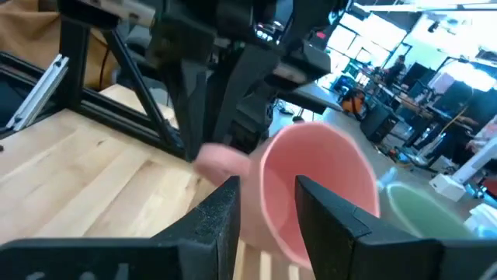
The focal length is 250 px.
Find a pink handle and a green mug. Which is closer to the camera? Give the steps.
Pink handle: pixel (221, 162), depth ~ 15.4 cm
Green mug: pixel (443, 222), depth ~ 21.6 cm
Depths: 15.4 < 21.6
Closer to the camera: pink handle
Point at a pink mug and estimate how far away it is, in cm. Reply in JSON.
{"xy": [311, 151], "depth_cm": 18.4}
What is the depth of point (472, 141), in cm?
357.4
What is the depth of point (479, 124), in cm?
346.8
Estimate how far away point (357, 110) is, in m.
4.71
